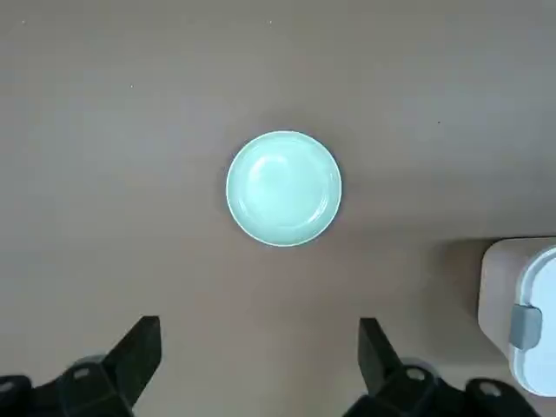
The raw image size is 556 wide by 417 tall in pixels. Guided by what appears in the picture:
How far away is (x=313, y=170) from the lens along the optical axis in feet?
1.93

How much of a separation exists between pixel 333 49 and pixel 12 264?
69.7 centimetres

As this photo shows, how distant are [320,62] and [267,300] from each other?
0.43m

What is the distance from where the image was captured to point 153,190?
601 millimetres

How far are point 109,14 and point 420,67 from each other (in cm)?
53.2

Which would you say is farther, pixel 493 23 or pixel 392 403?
pixel 493 23

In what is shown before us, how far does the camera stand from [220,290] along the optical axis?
63.0 cm

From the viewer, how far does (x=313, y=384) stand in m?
0.66

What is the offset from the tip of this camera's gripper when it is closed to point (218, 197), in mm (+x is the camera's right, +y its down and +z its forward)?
(-101, -79, 448)

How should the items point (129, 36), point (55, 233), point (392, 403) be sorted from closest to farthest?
point (392, 403)
point (129, 36)
point (55, 233)

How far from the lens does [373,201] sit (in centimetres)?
60.7

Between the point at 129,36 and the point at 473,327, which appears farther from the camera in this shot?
the point at 473,327

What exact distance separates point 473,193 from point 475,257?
121 mm

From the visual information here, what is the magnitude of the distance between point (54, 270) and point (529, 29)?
3.083ft

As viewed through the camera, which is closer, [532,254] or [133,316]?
[532,254]

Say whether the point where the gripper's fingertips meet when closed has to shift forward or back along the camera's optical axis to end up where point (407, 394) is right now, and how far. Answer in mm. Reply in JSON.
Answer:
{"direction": "back", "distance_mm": 69}

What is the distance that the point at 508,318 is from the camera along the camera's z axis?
1.710 feet

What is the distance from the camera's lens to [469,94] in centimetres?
57.9

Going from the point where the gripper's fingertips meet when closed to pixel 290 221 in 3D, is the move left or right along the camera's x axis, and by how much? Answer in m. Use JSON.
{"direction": "right", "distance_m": 0.028}

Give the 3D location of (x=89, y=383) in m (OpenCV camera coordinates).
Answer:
(-0.053, 0.047, 0.092)

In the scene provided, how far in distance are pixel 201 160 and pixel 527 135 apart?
0.58 metres

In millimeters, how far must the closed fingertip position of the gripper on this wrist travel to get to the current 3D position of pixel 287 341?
529

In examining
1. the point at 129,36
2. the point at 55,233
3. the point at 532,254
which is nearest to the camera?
the point at 532,254

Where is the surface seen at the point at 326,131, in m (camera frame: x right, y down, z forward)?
(0.081, -0.143, 0.587)

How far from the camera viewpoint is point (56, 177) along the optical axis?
597 mm

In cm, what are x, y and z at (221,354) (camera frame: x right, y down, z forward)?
(-11.1, 27.4, 65.0)

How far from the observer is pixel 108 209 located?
0.61 meters
